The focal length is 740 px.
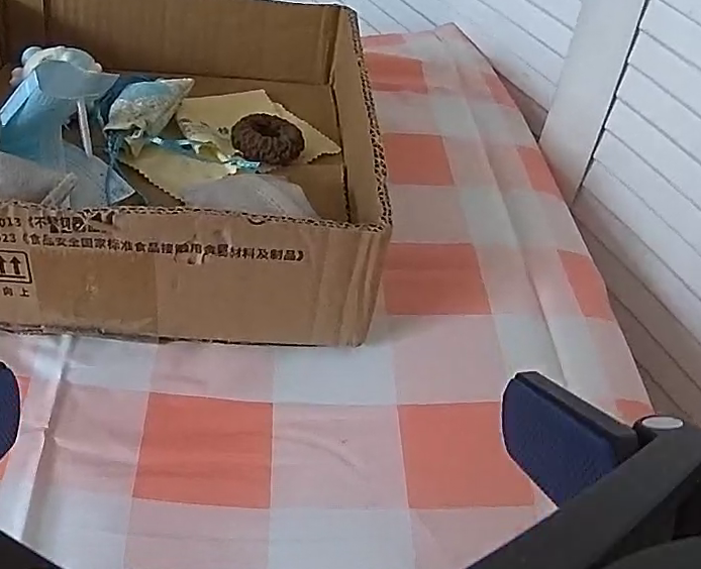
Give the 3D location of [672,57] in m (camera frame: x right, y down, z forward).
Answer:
(0.205, -0.136, 0.425)

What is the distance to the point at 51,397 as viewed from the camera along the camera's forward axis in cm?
31.3

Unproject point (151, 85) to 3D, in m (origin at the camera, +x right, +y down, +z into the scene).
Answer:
(-0.120, -0.120, 0.434)

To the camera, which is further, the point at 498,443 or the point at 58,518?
the point at 498,443

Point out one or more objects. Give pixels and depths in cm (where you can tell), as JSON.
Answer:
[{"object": "yellow cloth", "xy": [212, 123]}, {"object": "blue face mask", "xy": [42, 112], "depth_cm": 34.7}, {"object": "brown scrunchie", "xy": [267, 139], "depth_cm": 42.2}]

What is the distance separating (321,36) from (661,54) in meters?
0.232

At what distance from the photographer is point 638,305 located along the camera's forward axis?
504mm

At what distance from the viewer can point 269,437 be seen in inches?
12.63

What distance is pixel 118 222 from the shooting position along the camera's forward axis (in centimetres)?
29.3

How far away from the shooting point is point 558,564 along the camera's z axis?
0.065 metres

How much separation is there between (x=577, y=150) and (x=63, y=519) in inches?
16.29

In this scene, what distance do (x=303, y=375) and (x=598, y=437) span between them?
255mm

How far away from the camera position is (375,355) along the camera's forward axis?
0.361m

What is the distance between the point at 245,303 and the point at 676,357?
312 mm

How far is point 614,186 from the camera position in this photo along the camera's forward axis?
19.66 inches

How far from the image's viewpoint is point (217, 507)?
290 millimetres

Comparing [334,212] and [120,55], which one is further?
[120,55]

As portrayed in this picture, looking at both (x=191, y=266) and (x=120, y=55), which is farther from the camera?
(x=120, y=55)
